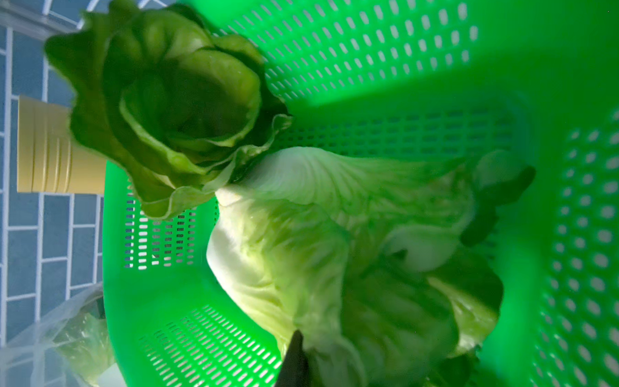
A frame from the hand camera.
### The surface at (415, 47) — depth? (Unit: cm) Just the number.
11.8

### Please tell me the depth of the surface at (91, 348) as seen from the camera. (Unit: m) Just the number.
0.282

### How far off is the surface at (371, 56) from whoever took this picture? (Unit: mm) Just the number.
129

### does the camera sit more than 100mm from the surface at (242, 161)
yes

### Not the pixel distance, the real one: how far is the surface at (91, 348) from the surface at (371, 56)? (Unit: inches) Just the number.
16.7

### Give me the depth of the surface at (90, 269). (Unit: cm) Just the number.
50.9

